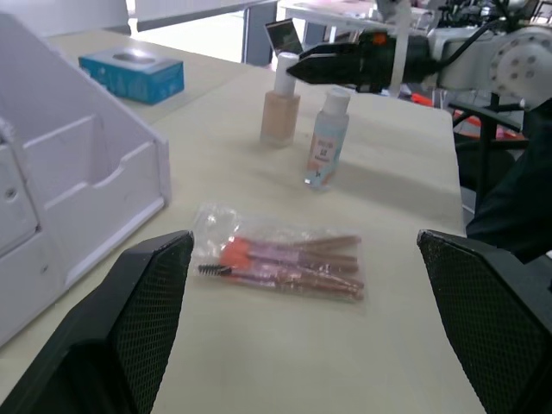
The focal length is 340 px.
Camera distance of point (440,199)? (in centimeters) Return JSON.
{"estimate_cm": 37.1}
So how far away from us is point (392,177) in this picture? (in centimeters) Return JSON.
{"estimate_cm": 39.6}
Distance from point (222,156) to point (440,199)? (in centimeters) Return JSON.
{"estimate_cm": 25.0}
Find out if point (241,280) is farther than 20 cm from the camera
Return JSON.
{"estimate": true}
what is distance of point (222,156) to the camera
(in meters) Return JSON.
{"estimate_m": 0.395}
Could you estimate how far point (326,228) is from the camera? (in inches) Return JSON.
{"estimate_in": 12.2}
